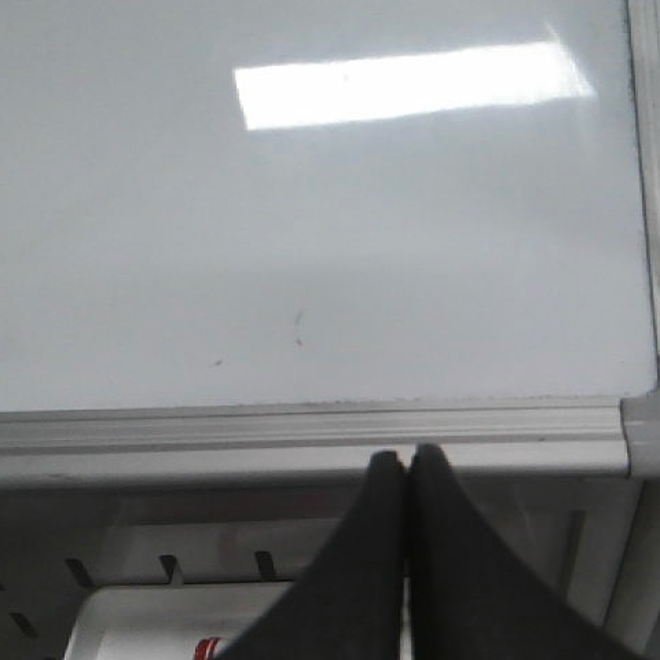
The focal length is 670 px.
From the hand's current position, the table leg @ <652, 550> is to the right.
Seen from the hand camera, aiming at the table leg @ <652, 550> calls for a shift down.
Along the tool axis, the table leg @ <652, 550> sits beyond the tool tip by 12 centimetres.
